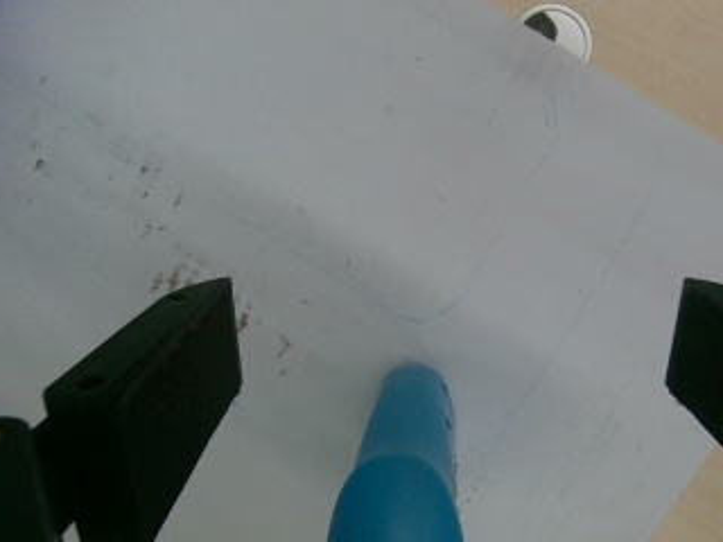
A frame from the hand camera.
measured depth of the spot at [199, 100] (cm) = 34.1
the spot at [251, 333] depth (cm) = 34.6
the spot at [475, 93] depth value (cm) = 31.2
